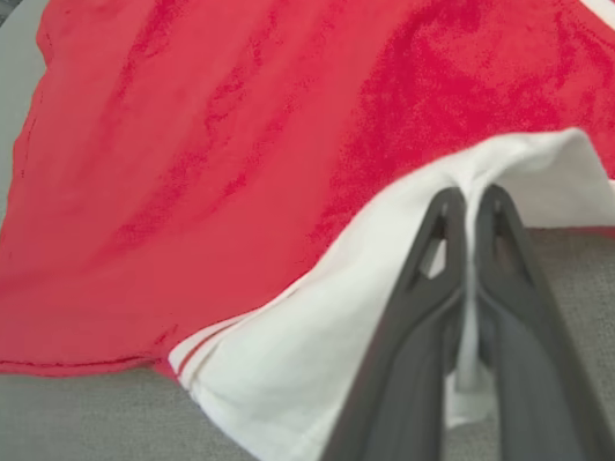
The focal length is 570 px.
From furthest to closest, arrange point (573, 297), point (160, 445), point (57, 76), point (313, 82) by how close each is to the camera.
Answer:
point (57, 76), point (160, 445), point (313, 82), point (573, 297)

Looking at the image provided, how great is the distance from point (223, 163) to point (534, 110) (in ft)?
0.525

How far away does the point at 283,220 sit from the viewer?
251 mm

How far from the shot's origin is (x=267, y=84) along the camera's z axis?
0.915 feet

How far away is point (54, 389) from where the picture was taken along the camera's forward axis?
36.6 centimetres

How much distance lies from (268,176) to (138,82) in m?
0.146

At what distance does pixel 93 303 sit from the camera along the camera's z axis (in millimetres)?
333

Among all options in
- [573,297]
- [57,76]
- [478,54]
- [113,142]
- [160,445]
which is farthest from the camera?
[57,76]

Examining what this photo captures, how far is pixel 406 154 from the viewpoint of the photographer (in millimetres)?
211

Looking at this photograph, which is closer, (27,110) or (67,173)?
(67,173)

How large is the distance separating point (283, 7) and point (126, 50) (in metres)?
0.139

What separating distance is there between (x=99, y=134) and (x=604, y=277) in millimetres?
314

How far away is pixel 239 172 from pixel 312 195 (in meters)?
0.056

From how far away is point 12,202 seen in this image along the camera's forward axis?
0.442 metres

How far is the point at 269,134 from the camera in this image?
0.272 m

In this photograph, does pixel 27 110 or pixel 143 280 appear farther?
pixel 27 110

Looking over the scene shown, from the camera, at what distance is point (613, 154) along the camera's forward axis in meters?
0.160

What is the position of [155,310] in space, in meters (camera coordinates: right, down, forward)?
(-0.069, 0.036, 0.298)

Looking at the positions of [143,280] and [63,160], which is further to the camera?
[63,160]

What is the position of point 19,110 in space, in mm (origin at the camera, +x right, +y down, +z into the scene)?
(-221, -96, 496)

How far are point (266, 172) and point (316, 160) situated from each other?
0.117 ft

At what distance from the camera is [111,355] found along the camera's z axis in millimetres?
304

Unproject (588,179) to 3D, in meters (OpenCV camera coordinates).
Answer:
(0.066, -0.011, 0.125)
